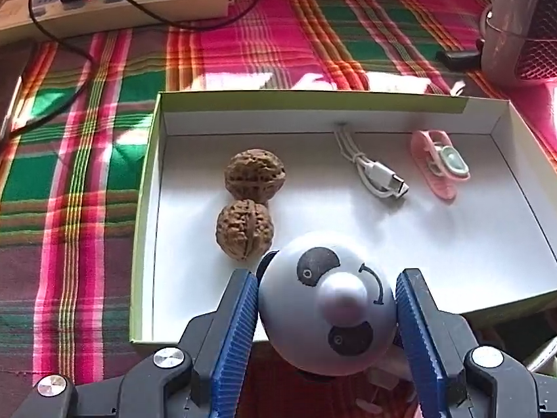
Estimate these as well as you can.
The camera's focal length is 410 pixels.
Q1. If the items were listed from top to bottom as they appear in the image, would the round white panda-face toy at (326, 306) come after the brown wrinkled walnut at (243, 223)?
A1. yes

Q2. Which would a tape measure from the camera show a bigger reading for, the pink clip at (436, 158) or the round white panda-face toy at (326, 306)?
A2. the pink clip

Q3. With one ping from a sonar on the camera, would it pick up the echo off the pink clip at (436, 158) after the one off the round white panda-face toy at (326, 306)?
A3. yes

